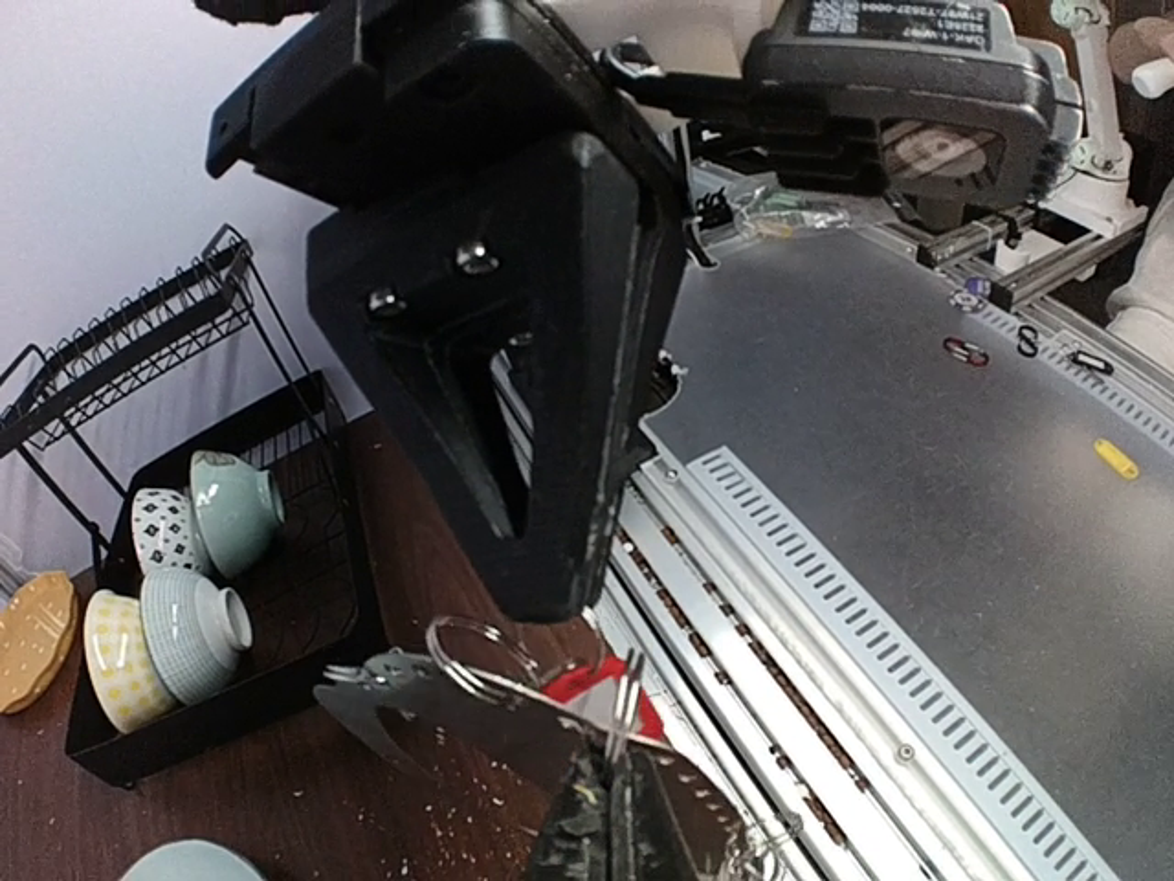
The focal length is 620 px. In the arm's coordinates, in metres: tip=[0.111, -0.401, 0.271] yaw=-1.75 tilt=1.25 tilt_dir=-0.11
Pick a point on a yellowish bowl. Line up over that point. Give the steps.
Yellowish bowl: at (129, 687)
Spot straight below the gripper: below the image
Gap right in the image ~ -0.389 m
Gap up in the image ~ 0.093 m
Image right, in the arm's axes = (cos(yaw), sin(yaw)) = (cos(-1.75), sin(-1.75)) = (-0.178, -0.984)
Image up, in the arm's axes = (-sin(yaw), cos(yaw)) = (0.984, -0.178)
Move = gap right * image right + gap up * image up = -0.389 * (-0.178, -0.984) + 0.093 * (0.984, -0.178) = (0.161, 0.366) m
New position = tip + move = (0.111, -0.401) + (0.161, 0.366) = (0.272, -0.035) m
Length of the move = sqrt(0.161**2 + 0.366**2) = 0.400 m
Lined up already (within 0.02 m)? 0.400 >= 0.02, so no
